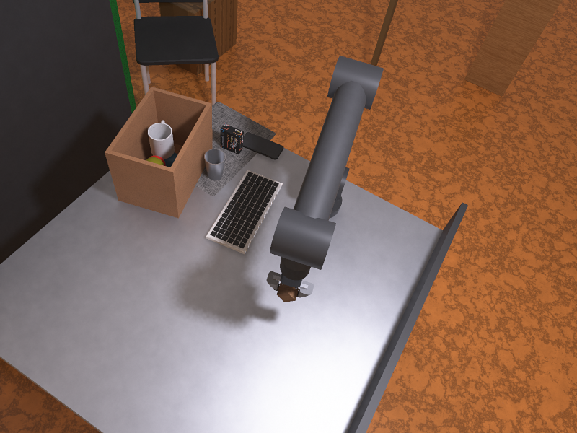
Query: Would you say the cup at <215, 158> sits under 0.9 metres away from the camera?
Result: No
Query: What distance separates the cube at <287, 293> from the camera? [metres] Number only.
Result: 1.15
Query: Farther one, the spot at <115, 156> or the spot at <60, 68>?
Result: spot at <60, 68>
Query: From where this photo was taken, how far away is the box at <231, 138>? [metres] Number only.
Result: 1.60
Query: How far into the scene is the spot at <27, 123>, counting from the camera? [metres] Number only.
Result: 1.60
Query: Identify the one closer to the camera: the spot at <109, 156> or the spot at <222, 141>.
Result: spot at <109, 156>
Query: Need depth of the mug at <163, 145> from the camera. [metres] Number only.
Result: 1.44
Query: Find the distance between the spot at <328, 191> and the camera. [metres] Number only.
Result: 1.01
